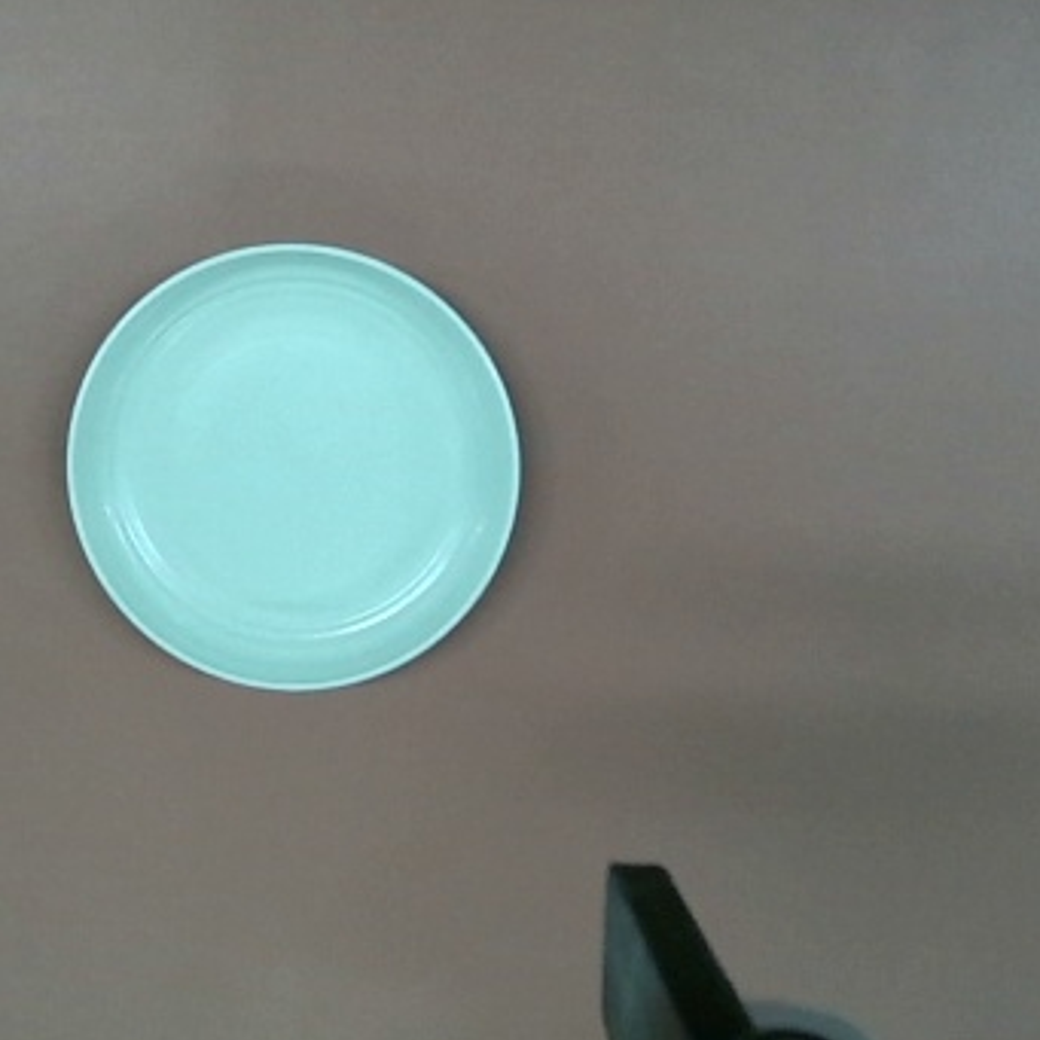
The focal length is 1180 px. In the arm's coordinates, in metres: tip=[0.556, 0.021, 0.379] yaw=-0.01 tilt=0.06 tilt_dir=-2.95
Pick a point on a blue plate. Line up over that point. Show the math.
Blue plate: pixel (294, 452)
Spot straight below the gripper: (359, 484)
Offset right in the picture ≈ -0.030 m
Offset up in the picture ≈ 0.015 m
Picture right, in the arm's axes = (cos(yaw), sin(yaw)) = (cos(-0.01), sin(-0.01)) = (1.000, -0.010)
Picture up, in the arm's axes = (-sin(yaw), cos(yaw)) = (0.010, 1.000)
Move = offset right * picture right + offset up * picture up = -0.030 * (1.000, -0.010) + 0.015 * (0.010, 1.000) = (-0.030, 0.015) m
New position = tip + move = (0.556, 0.021) + (-0.030, 0.015) = (0.526, 0.036) m
Distance to move = sqrt((-0.030)^2 + 0.015^2) = 0.034 m
Lined up already (within 0.02 m)? 0.034 >= 0.02, so no
